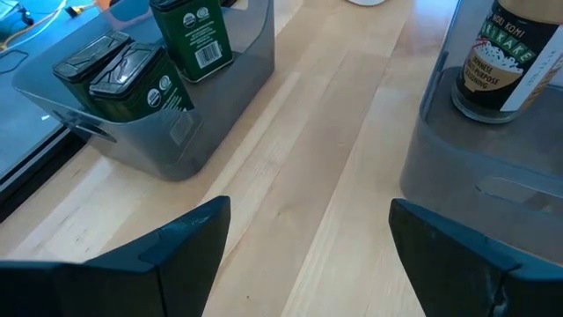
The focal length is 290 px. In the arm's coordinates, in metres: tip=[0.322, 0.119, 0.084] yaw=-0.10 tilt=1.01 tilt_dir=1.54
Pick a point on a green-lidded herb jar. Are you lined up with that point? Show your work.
Green-lidded herb jar: pixel (190, 22)
Going straight down, the gripper lands at: (315, 280)
Gap right in the image: about -0.098 m
Gap up in the image: about 0.206 m
Image right, in the arm's axes = (cos(yaw), sin(yaw)) = (cos(-0.10), sin(-0.10)) = (0.995, -0.100)
Image up, in the arm's axes = (-sin(yaw), cos(yaw)) = (0.100, 0.995)
Move = gap right * image right + gap up * image up = -0.098 * (0.995, -0.100) + 0.206 * (0.100, 0.995) = (-0.077, 0.215) m
Goal = tip + move = (0.322, 0.119) + (-0.077, 0.215) = (0.245, 0.334) m
Length of the move = sqrt((-0.077)^2 + 0.215^2) = 0.228 m
Lined up (within 0.02 m)? 0.228 >= 0.02, so no
